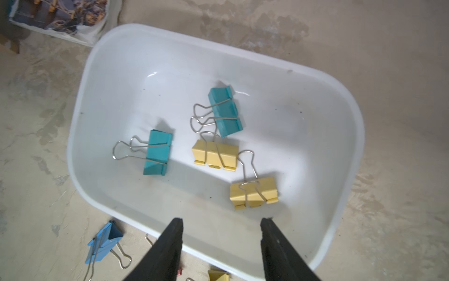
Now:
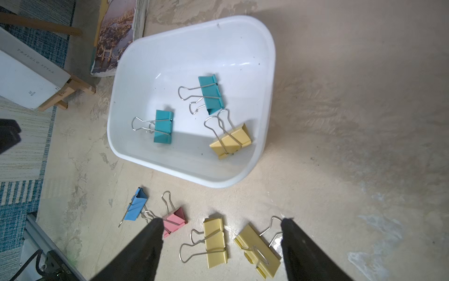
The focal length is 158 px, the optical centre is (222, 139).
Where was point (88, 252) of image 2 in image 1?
out of view
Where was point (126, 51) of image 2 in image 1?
[110, 32]
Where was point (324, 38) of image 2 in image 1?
[373, 108]
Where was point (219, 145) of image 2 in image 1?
[243, 199]
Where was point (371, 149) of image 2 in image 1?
[389, 231]
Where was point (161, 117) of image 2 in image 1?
[156, 141]
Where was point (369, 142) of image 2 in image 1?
[389, 224]
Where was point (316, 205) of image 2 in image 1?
[331, 271]
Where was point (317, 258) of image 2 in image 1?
on the gripper
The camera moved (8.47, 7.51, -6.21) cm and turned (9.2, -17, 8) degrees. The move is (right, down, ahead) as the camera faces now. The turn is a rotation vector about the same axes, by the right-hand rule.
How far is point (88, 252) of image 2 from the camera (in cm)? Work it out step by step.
Match in image 1: out of view, so can't triangulate
Depth ≈ 36.1 cm
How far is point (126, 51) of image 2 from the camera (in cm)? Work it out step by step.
Match in image 1: (110, 32)
Lens distortion: small, but non-square pixels can throw off triangulation
Depth ≈ 24.5 cm
